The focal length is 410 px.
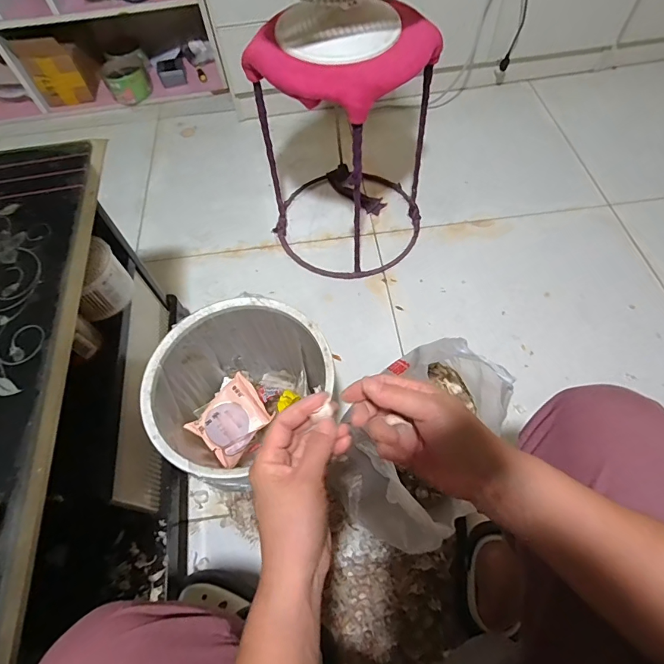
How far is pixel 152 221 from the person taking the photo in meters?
1.13

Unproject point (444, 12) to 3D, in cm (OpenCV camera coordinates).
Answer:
(37.2, -106.1, 133.8)

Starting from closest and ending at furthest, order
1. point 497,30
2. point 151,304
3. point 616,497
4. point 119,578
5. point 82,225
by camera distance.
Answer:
point 616,497 < point 82,225 < point 119,578 < point 151,304 < point 497,30

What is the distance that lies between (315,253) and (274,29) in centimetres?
46.5

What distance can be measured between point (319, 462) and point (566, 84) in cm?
189.9

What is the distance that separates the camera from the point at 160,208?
3.773 feet

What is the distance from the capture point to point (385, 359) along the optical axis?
0.91 meters

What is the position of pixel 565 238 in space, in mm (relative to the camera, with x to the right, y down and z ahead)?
(596, -239, 1047)

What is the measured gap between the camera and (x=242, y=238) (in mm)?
1072

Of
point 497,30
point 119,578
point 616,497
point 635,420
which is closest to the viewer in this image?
point 616,497

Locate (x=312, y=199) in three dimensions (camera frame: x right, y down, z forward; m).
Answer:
(-0.053, -0.363, 1.117)

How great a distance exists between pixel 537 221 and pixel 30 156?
1.07 meters

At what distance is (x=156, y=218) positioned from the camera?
3.713 ft

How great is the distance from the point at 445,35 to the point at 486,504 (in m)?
1.59

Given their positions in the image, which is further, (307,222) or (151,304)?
(307,222)

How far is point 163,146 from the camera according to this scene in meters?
1.29

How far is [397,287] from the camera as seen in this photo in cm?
96.4

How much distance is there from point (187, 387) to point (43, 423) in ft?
0.93

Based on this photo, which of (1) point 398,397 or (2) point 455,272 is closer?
(1) point 398,397

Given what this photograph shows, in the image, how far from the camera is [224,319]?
64.6 cm

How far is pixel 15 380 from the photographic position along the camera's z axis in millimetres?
391

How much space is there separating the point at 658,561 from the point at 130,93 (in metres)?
1.77

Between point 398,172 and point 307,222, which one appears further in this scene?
point 398,172
